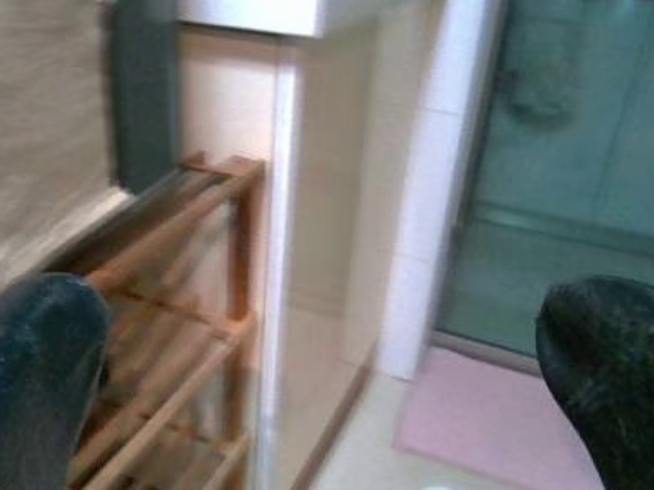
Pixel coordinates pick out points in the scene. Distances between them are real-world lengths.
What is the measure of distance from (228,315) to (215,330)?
2.2 centimetres

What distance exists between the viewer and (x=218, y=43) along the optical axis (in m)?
0.62

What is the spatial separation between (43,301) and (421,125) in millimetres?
996

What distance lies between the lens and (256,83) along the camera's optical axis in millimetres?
627

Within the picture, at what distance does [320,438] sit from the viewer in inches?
40.65

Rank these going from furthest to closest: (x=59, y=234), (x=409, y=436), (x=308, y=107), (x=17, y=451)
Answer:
1. (x=409, y=436)
2. (x=308, y=107)
3. (x=59, y=234)
4. (x=17, y=451)

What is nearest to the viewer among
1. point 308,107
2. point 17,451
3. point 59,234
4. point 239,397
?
point 17,451

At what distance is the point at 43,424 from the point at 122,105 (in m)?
0.41

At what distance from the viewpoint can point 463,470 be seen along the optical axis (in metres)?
1.07

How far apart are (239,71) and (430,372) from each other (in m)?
0.80

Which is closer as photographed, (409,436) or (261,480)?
(261,480)

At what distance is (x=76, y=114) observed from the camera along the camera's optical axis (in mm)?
411

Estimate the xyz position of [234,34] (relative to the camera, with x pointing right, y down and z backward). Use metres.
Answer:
(-0.086, -0.193, -0.615)

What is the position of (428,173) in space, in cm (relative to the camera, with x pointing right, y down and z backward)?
(15.6, -11.1, -106.9)

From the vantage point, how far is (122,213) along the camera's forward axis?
1.585 ft

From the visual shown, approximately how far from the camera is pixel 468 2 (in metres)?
0.97

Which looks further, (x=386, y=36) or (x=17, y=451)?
(x=386, y=36)

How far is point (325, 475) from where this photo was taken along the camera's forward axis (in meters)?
1.03

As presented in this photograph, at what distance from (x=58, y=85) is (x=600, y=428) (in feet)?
1.23

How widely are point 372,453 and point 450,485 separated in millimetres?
126

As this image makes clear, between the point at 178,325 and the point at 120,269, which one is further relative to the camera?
the point at 178,325

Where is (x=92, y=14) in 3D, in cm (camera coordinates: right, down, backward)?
(-14.4, -14.1, -40.2)

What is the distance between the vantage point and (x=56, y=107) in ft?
1.29
